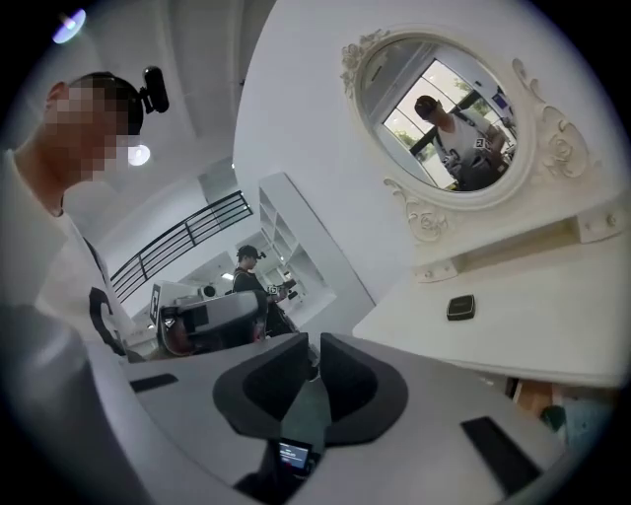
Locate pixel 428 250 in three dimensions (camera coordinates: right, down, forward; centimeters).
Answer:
(44.9, -3.2, 49.9)

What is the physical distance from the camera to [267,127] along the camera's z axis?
3.190 feet

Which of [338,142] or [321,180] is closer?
[338,142]

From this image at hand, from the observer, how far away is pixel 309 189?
105.7cm

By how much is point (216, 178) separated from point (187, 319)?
14.656 ft

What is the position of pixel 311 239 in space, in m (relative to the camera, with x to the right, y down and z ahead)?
(-0.019, -0.144, 1.121)

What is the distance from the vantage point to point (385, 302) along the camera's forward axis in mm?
573

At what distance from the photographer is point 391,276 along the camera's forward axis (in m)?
0.842

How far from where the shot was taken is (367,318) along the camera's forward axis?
553mm

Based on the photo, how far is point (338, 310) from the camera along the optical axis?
3.492ft

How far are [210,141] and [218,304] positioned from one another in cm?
515.5

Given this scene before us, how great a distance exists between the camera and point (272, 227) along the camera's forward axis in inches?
60.63

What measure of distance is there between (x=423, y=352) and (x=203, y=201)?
172.08 inches

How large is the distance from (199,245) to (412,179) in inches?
131.42

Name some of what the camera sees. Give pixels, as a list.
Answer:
- compact (461, 307)

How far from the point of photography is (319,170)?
84.0 centimetres

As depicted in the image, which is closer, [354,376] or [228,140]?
[354,376]

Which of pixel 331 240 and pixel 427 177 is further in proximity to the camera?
pixel 331 240
